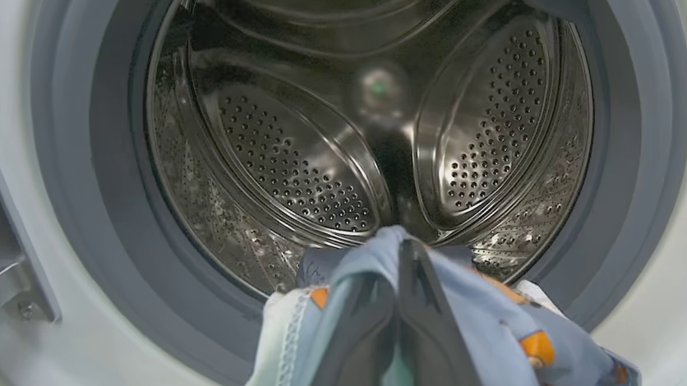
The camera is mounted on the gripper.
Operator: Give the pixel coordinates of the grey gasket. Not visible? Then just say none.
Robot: 621,141
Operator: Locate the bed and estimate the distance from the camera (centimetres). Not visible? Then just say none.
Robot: none
